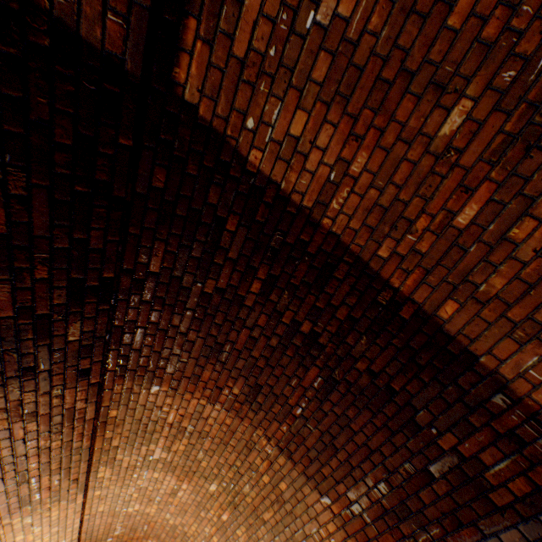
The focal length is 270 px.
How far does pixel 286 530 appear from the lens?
323 cm

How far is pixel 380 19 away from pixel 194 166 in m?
1.33

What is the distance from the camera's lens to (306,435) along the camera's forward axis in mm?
2801

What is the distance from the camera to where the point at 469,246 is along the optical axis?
5.62ft

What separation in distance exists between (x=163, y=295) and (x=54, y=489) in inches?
124

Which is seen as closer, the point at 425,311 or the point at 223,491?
the point at 425,311

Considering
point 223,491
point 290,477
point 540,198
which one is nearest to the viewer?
point 540,198

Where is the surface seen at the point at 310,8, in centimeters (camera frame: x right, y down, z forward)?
(21, -141, 145)

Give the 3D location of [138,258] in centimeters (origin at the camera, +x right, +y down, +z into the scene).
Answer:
(-102, -9, 208)

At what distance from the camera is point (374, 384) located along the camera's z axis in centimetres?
226

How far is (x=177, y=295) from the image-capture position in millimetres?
2371

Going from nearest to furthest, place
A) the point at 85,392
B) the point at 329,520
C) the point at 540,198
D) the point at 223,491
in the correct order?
the point at 540,198
the point at 85,392
the point at 329,520
the point at 223,491

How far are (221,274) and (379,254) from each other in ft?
4.15

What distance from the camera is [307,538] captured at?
300cm

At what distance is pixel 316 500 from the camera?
2.87m

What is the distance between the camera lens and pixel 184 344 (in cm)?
270

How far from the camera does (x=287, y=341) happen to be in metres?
2.54

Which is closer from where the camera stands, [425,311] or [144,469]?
[425,311]

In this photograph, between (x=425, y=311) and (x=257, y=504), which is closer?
(x=425, y=311)

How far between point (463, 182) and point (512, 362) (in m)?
1.14

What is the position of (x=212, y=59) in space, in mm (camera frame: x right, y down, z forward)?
(-324, -1179, 1513)

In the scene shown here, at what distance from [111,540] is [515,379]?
763 centimetres

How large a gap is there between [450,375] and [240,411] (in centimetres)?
219
